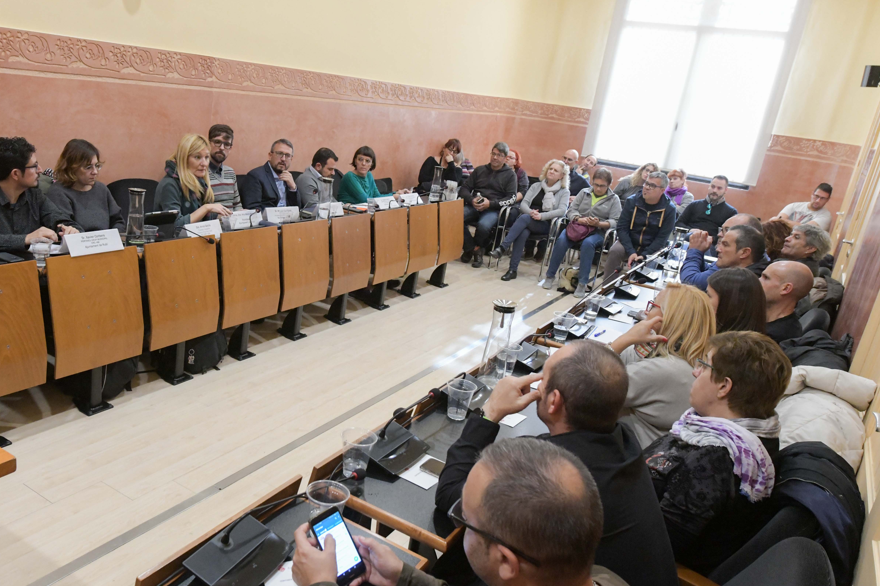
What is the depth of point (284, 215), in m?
4.04
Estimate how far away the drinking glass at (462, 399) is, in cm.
207.6
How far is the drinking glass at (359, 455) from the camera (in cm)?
168.2
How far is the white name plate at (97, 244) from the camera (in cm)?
291.8
